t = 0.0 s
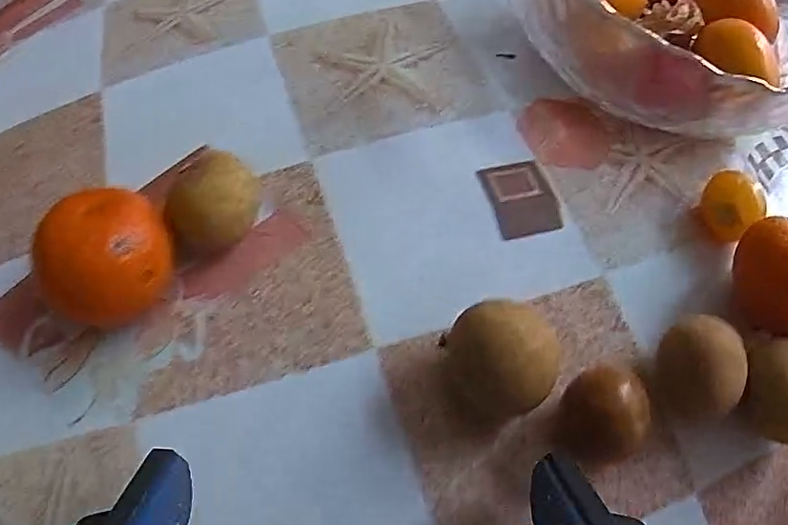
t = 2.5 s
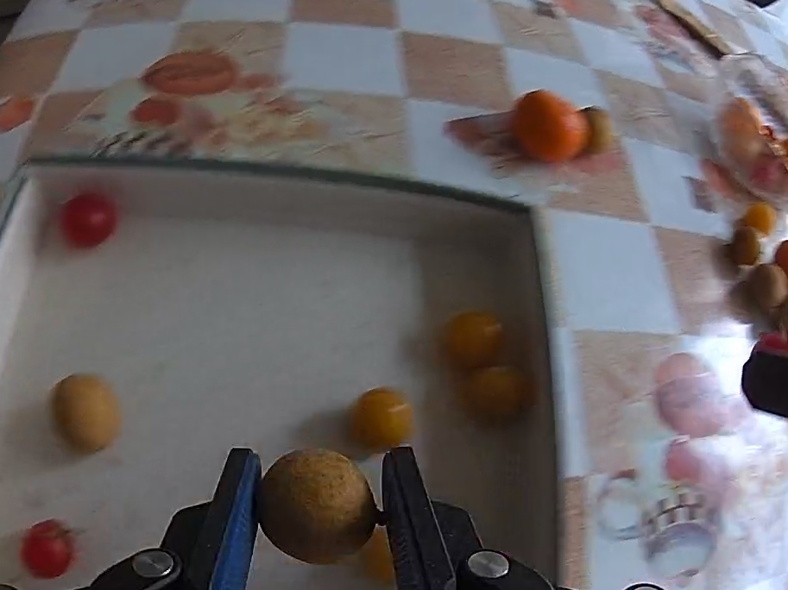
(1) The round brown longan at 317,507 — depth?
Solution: 0.102m
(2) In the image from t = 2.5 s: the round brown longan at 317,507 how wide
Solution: 0.024m
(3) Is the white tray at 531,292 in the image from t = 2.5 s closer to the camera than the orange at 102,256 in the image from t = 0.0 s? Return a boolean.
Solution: false
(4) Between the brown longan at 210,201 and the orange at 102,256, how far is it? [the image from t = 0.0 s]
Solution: 0.030m
